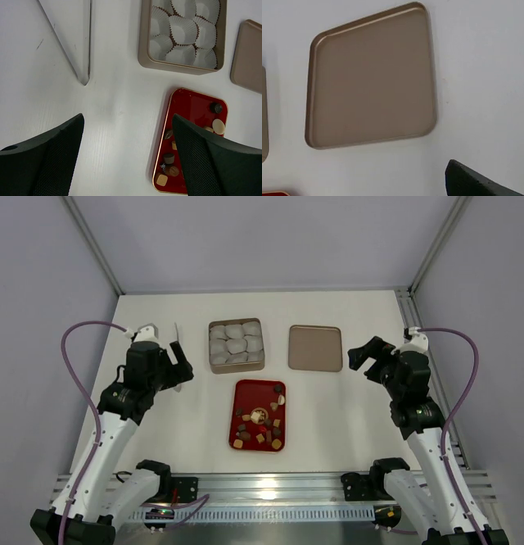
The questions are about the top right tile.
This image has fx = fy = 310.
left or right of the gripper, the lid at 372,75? right
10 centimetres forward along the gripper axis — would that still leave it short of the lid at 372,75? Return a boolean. true
